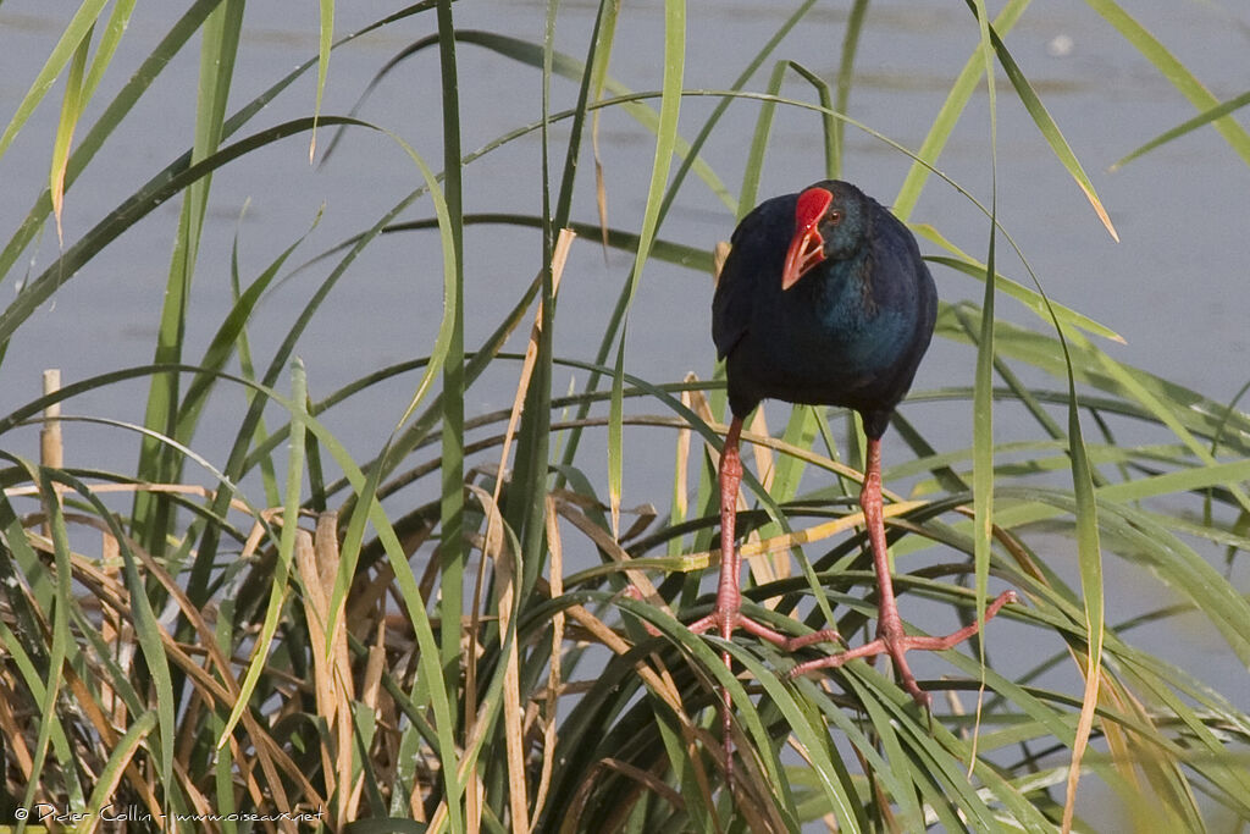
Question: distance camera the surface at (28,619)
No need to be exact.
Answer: 1.4 m

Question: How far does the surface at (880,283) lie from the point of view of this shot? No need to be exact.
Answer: 1.6 m

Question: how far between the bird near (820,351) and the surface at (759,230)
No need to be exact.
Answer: 0.1 m

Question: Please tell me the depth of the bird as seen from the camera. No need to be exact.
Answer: 1.6 m

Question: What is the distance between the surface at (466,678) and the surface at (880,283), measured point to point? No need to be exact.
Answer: 0.4 m

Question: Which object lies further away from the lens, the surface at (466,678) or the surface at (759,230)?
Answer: the surface at (759,230)

